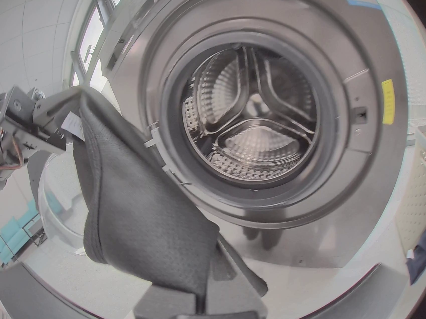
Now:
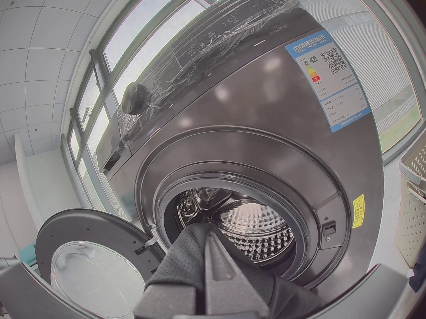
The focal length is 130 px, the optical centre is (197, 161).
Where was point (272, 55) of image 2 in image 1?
out of view
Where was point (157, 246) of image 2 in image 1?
[156, 151]
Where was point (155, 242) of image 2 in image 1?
[154, 145]
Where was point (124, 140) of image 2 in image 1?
[133, 19]
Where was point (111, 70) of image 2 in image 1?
[116, 4]
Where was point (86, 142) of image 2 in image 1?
[88, 82]
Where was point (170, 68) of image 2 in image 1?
out of view
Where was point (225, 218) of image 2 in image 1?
[231, 144]
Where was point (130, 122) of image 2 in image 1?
out of view
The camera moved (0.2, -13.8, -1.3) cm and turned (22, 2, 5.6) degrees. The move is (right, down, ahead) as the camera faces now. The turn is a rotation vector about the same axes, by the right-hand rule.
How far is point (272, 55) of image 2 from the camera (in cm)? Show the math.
Same point in image 1: out of view, so can't triangulate
Estimated depth ≈ 10.7 cm
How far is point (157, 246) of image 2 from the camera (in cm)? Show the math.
Same point in image 1: (156, 151)
Lens distortion: too large to triangulate
Estimated depth ≈ 32.0 cm
